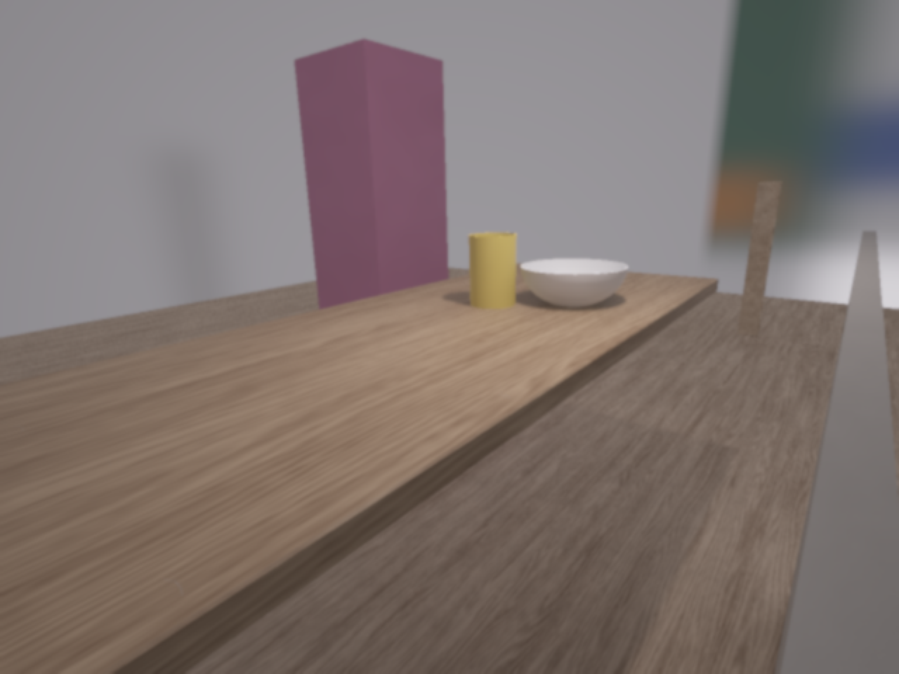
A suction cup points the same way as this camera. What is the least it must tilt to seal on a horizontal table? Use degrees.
74
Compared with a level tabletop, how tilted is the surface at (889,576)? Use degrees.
0
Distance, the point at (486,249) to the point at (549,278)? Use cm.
12
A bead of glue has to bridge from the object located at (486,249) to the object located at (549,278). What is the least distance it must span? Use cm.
1
